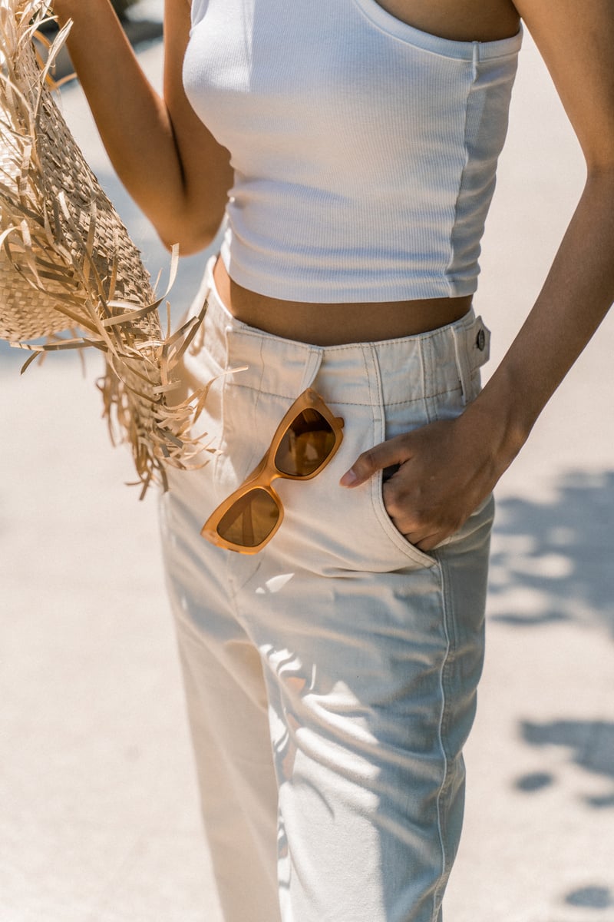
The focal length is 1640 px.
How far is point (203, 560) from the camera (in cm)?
137.0
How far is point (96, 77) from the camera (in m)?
1.41
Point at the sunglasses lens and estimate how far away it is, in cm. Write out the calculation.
Position in the image: (305, 444)
Edges: (287, 473), (322, 416)
Span in the image = √((322 - 287)² + (473 - 416)²) = 67 px
True span ≈ 5.1 cm
Depth = focal length · true span / span in the image = 1640 · 5.1 / 67 = 124.8 cm
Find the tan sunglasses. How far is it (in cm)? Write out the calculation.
Position in the image: (284, 461)
Edges: (222, 545), (328, 407)
Span in the image = √((328 - 222)² + (545 - 407)²) = 174 px
True span ≈ 13.2 cm
Depth = focal length · true span / span in the image = 1640 · 13.2 / 174 = 124.4 cm
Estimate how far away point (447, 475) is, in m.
1.23
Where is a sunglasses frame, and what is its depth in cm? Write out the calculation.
Position in the image: (275, 472)
Edges: (217, 545), (324, 404)
Span in the image = √((324 - 217)² + (545 - 404)²) = 177 px
True span ≈ 13.6 cm
Depth = focal length · true span / span in the image = 1640 · 13.6 / 177 = 126.0 cm
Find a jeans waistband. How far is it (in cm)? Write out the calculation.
Position in the image: (341, 363)
Edges: (192, 346), (479, 368)
Span in the image = √((479 - 192)² + (368 - 346)²) = 288 px
True span ≈ 22.0 cm
Depth = focal length · true span / span in the image = 1640 · 22.0 / 288 = 125.3 cm
